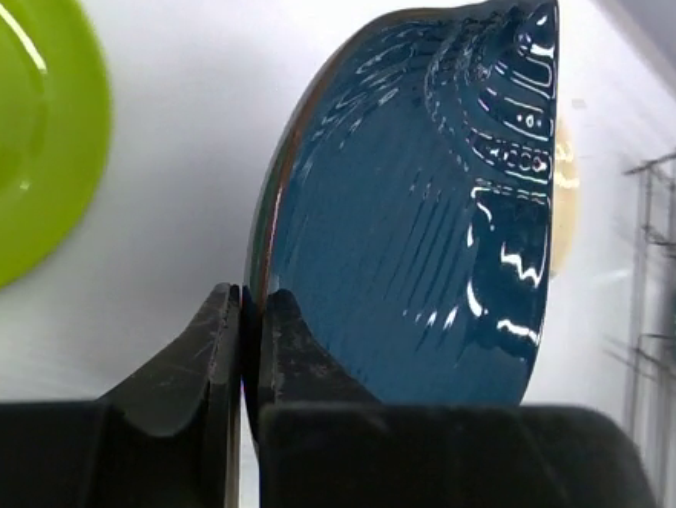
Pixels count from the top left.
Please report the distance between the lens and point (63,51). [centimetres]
About 22.2 centimetres.
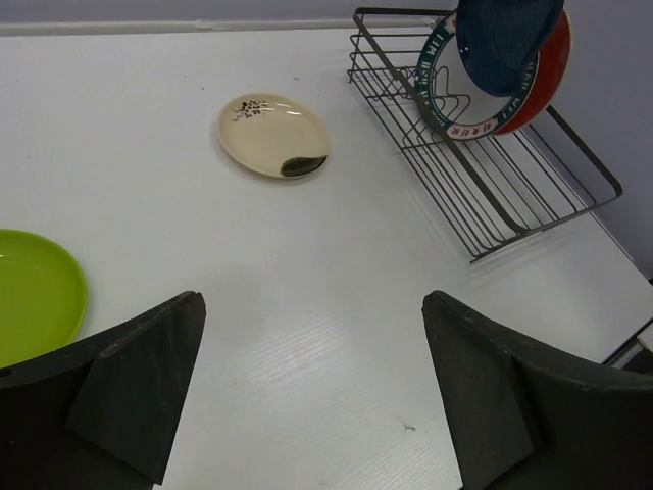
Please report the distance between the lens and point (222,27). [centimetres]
About 63.9 centimetres.
